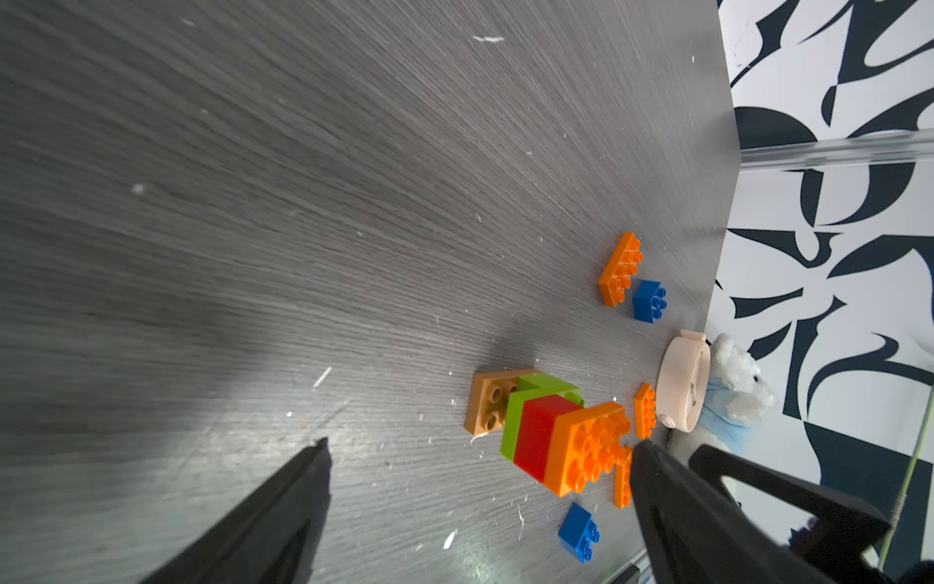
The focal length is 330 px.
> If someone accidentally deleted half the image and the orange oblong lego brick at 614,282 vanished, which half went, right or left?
right
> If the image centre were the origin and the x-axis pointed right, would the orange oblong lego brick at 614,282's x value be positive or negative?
positive
